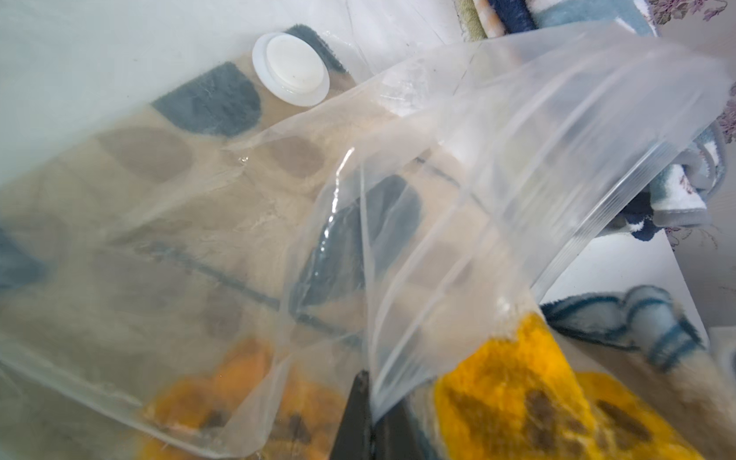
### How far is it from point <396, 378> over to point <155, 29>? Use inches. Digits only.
9.9

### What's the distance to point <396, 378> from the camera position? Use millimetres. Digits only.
91

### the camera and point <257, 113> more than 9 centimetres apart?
yes

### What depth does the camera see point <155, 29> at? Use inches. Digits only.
7.9

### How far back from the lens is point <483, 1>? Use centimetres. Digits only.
32.3

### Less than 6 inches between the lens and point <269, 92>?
no

